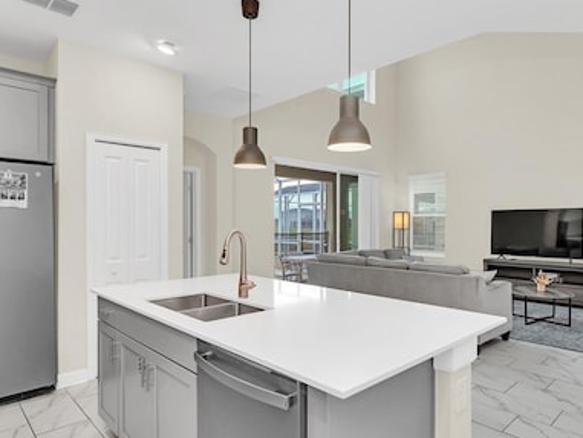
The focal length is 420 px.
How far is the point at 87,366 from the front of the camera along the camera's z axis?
3506 mm

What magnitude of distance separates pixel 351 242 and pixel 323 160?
5.95ft

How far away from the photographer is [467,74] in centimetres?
731

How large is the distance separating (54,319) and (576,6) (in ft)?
14.0

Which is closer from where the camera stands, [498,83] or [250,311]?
[250,311]

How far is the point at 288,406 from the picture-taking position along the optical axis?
48.2 inches

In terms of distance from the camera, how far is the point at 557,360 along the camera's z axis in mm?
3660

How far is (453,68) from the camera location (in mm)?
7526

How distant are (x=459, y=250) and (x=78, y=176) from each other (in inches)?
242

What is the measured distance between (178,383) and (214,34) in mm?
2572

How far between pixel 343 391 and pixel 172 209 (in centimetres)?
324

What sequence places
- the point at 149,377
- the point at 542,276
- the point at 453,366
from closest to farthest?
the point at 453,366 < the point at 149,377 < the point at 542,276

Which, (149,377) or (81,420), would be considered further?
(81,420)

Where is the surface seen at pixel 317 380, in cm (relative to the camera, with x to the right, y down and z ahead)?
(7, 45, 114)

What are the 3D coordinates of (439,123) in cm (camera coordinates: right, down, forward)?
(283, -181, 774)

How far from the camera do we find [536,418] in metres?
2.62

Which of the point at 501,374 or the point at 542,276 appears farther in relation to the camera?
the point at 542,276

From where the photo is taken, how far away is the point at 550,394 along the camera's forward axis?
2.98 metres

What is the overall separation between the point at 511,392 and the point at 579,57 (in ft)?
18.0

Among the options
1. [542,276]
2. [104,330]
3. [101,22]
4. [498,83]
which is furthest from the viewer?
[498,83]

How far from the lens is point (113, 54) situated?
3.65 m

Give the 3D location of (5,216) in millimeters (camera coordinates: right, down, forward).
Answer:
(-2018, -13, 3073)

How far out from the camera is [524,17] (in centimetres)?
274
